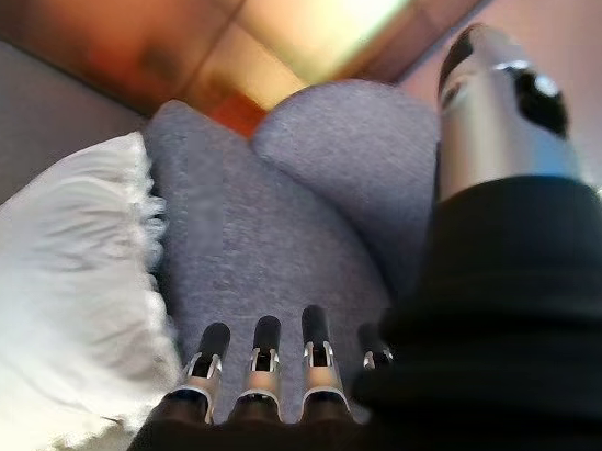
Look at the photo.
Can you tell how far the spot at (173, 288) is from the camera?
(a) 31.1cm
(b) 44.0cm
b
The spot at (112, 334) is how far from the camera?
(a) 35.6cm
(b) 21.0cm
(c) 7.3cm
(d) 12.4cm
a
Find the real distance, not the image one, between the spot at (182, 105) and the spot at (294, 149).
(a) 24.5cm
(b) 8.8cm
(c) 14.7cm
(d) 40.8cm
a
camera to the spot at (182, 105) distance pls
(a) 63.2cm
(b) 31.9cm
a
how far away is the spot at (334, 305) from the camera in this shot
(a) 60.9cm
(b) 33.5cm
a
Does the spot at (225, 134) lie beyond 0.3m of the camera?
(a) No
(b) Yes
b
